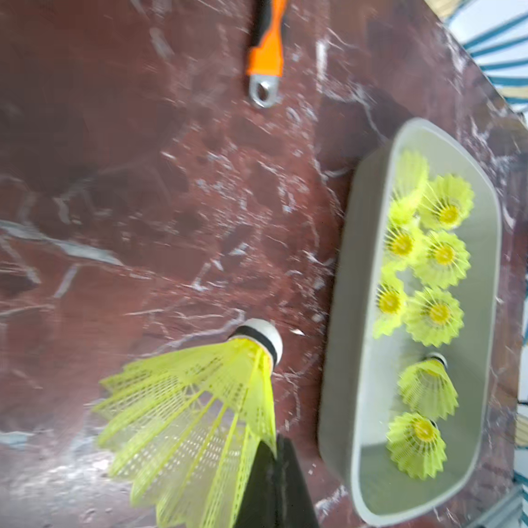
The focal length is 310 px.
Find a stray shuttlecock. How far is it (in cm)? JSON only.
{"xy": [426, 388], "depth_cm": 37.8}
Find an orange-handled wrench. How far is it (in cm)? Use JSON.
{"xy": [267, 52], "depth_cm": 24.4}
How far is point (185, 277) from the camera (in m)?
0.224
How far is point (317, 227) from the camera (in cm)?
30.0
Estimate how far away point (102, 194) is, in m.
0.192
